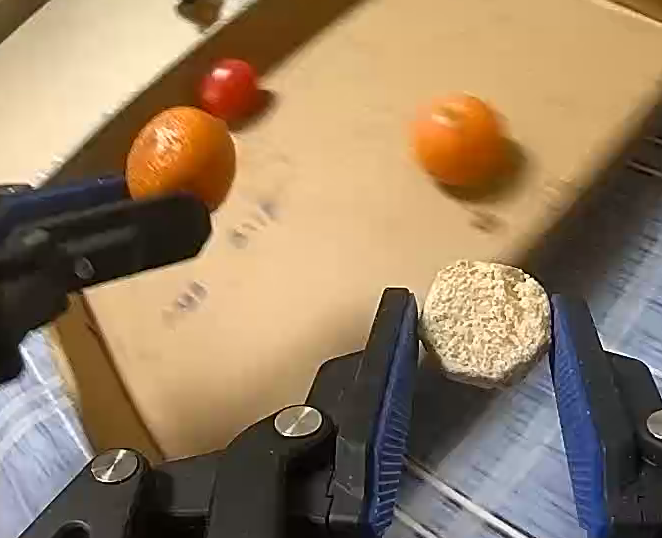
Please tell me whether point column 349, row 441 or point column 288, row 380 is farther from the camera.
Point column 288, row 380
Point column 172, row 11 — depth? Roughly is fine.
209 cm
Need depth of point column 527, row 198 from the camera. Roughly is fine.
22 cm
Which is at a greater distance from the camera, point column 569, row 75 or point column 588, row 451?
Point column 569, row 75
